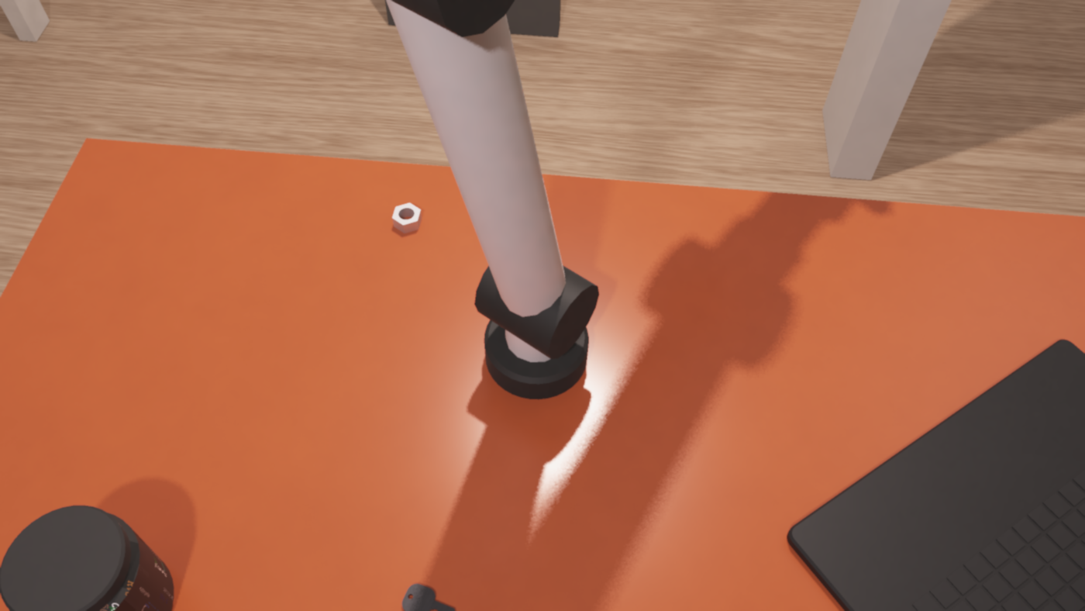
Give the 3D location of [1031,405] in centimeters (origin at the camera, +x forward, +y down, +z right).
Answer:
(79.8, 8.7, 43.0)

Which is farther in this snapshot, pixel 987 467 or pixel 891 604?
pixel 987 467

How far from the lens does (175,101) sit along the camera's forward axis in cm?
209.0

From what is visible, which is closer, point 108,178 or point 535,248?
point 535,248

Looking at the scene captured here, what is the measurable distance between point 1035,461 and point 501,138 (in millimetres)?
555

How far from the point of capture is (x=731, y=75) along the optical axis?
216.7cm

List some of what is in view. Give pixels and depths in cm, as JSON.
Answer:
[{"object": "key", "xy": [422, 599], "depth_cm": 70.1}]

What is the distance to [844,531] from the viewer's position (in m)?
0.73

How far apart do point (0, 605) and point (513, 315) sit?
453 millimetres

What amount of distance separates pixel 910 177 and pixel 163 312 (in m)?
1.64

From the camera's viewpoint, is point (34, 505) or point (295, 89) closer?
point (34, 505)

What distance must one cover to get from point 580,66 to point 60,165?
3.897ft

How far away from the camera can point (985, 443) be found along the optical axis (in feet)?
2.54

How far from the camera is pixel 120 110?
2.07 m

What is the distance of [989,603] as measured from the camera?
696 millimetres

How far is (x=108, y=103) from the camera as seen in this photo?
2084 millimetres

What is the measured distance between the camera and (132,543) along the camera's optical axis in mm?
640

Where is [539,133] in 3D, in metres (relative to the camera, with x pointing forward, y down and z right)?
(2.046, -0.386, -0.008)
